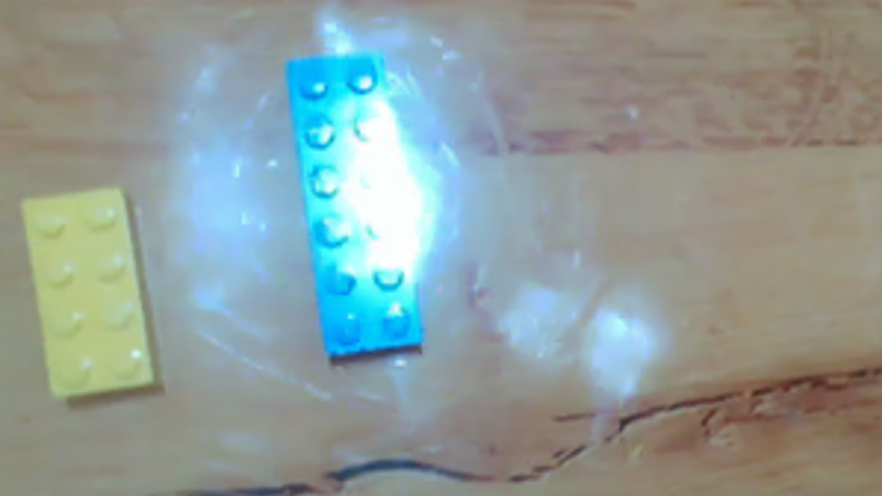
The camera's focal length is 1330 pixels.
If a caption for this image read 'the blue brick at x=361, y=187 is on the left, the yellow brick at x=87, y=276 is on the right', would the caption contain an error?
yes

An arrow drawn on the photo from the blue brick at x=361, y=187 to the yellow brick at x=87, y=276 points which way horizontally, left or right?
left

